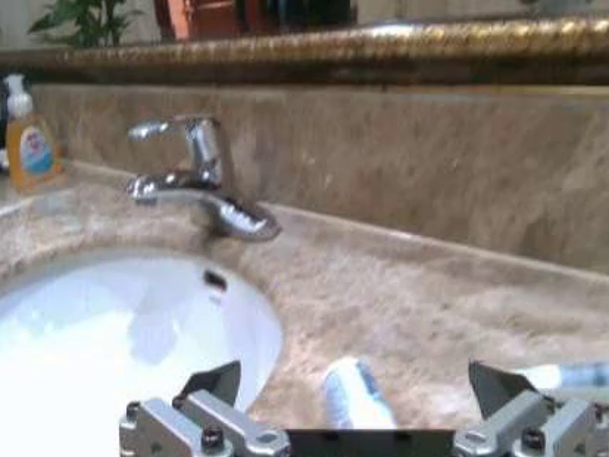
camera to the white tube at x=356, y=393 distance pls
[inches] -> 11.9
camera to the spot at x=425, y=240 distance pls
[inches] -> 21.0
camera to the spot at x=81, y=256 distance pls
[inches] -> 27.8
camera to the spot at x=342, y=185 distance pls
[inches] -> 23.4
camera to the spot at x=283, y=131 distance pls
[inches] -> 25.1
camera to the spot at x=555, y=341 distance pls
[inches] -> 14.6
